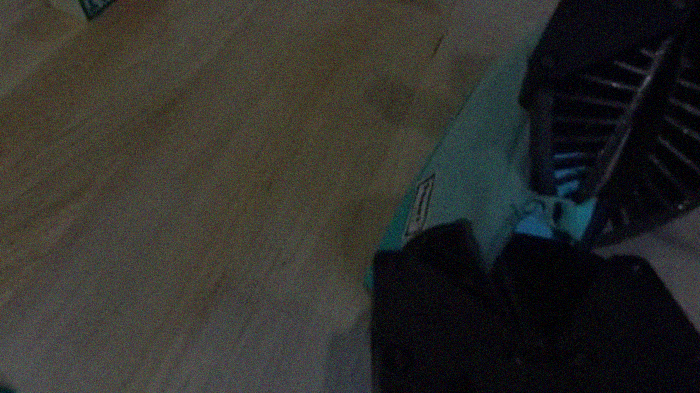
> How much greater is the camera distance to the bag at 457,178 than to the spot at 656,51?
About 43 mm.
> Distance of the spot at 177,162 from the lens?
About 294 mm.
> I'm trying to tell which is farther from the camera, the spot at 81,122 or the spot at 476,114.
The spot at 81,122.
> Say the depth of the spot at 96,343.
About 237 mm.
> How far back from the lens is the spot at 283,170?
About 297 mm.
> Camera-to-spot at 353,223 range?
About 282 mm.
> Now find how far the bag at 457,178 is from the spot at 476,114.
About 31 mm.
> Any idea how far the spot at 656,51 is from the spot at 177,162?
About 245 mm.
